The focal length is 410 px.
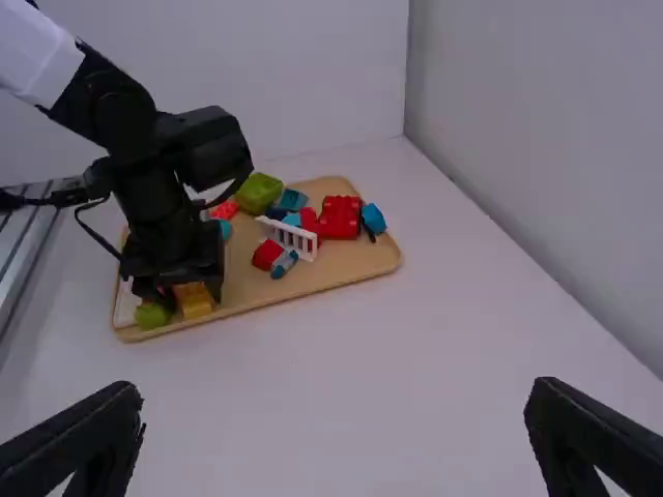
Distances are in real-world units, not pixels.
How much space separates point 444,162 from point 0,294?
2.359 feet

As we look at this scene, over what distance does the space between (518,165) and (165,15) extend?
0.585 meters

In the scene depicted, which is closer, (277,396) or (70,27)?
(277,396)

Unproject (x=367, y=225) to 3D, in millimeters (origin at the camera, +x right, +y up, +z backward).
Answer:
(50, 41, -587)

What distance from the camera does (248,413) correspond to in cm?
39.9

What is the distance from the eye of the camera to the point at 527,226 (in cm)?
58.5

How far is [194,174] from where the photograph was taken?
37.5cm

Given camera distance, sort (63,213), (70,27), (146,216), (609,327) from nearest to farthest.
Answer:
1. (146,216)
2. (609,327)
3. (70,27)
4. (63,213)

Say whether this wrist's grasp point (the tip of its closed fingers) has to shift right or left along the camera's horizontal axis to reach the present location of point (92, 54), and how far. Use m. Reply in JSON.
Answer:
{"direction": "left", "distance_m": 0.177}

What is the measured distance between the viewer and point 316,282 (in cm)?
53.6

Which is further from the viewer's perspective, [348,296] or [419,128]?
[419,128]

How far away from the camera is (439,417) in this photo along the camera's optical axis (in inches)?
15.19

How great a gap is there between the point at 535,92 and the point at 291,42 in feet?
1.360

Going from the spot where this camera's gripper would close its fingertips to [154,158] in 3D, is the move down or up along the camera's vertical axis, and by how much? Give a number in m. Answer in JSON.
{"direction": "up", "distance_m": 0.116}

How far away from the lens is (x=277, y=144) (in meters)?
0.809

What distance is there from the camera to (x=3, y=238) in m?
0.595

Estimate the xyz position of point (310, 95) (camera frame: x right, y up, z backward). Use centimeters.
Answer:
(-4.3, 29.9, -77.0)

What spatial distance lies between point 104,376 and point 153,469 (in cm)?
13.4

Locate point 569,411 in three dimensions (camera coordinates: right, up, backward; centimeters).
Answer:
(4.6, -3.1, -7.8)

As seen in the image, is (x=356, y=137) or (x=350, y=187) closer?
(x=350, y=187)

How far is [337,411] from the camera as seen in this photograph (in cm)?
39.6

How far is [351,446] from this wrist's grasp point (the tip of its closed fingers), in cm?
30.9

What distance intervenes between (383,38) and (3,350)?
75.2 centimetres

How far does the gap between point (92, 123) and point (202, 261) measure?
0.165 m

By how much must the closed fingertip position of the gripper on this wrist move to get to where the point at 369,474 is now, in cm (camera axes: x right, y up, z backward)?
(3.1, -15.7, -25.5)

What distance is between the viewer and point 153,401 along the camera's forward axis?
1.360 feet

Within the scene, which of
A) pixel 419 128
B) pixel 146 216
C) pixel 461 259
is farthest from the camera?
pixel 419 128
